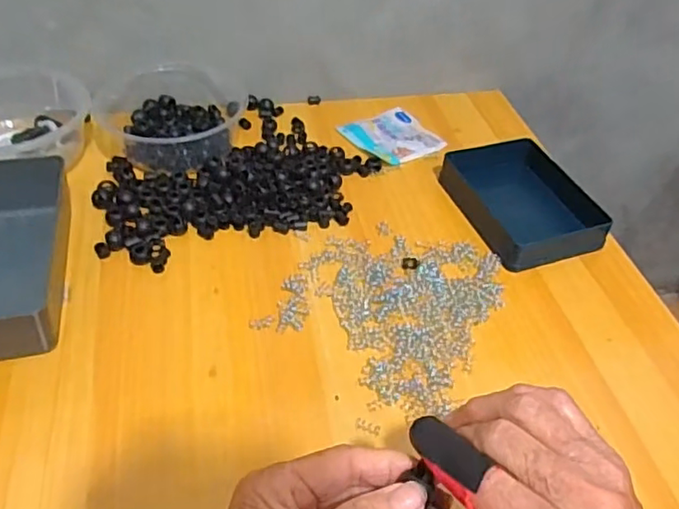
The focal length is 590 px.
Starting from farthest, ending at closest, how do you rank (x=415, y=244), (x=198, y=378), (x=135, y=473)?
(x=415, y=244) > (x=198, y=378) > (x=135, y=473)

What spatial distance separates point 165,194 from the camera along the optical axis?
1.854 feet

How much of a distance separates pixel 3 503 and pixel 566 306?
16.95 inches

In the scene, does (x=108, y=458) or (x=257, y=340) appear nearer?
(x=108, y=458)

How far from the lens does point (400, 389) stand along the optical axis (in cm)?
43.0

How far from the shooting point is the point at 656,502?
1.232ft

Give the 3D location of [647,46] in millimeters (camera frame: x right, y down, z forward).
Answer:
(411, -278, 765)

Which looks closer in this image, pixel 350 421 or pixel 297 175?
pixel 350 421

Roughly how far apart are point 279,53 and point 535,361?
17.39 inches

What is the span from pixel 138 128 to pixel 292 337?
0.310 metres

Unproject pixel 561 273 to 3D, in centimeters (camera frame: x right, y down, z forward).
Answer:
(20.1, 1.8, 52.2)

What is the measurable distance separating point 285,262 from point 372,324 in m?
0.101

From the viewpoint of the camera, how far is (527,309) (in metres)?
0.490

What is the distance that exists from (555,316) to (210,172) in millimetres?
349

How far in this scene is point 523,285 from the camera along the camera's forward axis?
1.668ft

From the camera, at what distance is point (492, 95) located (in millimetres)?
747

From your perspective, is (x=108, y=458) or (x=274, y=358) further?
(x=274, y=358)

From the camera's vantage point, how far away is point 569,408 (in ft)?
0.891

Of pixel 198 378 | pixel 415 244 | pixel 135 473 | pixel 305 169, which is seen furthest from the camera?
pixel 305 169

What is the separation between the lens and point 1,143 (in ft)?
1.924

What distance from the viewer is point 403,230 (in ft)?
1.839

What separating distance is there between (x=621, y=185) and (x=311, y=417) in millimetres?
754

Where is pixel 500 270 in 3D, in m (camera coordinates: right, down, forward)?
(0.144, 0.014, 0.519)
